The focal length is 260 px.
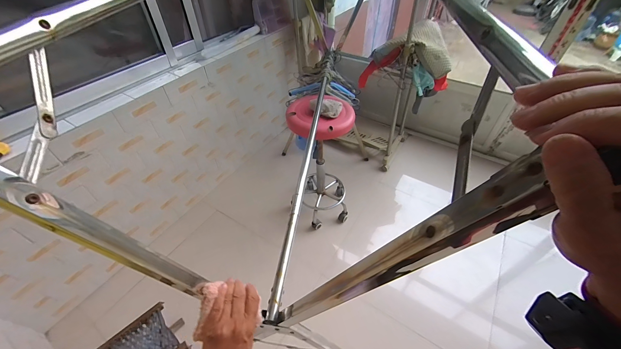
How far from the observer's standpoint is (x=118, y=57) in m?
2.137

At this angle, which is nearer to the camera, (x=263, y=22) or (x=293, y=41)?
(x=263, y=22)

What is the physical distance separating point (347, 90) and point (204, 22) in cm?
110.3

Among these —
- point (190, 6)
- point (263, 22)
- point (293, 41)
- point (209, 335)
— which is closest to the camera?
point (209, 335)

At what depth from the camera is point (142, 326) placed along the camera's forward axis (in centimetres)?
104.4

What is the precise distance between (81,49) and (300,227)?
2179 mm

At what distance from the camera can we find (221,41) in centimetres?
169.2

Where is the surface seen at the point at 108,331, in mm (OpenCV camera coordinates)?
(-917, 711, 1188)

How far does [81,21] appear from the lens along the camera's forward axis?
0.330 m

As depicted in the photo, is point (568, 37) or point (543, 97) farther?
point (568, 37)

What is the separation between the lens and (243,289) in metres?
0.454

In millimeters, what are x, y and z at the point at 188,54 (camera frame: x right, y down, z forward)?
(-717, -704, 1543)

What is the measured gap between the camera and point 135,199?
1.413 meters

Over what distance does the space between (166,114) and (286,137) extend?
106.2 cm

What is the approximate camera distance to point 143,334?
3.360 feet

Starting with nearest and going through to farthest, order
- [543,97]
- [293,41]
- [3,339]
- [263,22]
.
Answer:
1. [543,97]
2. [3,339]
3. [263,22]
4. [293,41]

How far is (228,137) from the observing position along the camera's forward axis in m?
1.861

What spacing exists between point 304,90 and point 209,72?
56.6cm

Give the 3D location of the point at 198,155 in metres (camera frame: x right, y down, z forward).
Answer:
(-0.722, -0.122, 1.698)

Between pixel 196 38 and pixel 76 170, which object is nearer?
pixel 76 170

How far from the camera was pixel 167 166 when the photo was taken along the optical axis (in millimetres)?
1521

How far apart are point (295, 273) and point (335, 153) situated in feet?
3.606

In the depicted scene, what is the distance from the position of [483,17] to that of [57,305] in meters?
1.891
